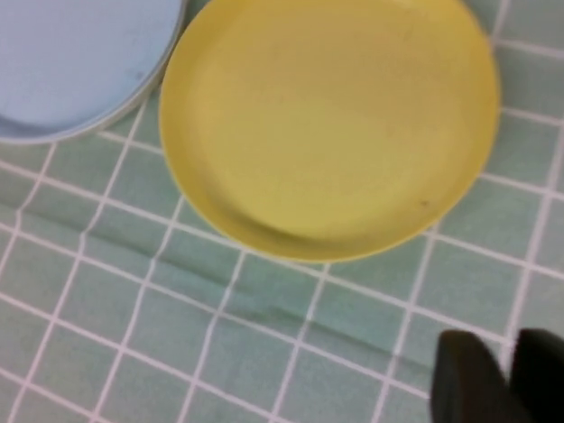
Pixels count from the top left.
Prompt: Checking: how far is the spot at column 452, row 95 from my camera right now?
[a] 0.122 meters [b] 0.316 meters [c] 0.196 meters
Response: b

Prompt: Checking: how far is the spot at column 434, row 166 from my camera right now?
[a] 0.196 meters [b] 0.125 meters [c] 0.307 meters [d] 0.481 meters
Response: c

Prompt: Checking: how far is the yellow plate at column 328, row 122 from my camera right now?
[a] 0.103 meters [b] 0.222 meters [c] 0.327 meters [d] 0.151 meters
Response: c

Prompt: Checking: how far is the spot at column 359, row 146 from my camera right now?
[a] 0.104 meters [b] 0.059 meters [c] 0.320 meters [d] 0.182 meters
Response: c

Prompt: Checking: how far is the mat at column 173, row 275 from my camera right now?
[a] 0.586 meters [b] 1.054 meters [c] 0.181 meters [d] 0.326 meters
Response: d

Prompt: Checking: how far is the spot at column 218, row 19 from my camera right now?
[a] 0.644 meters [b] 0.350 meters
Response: b

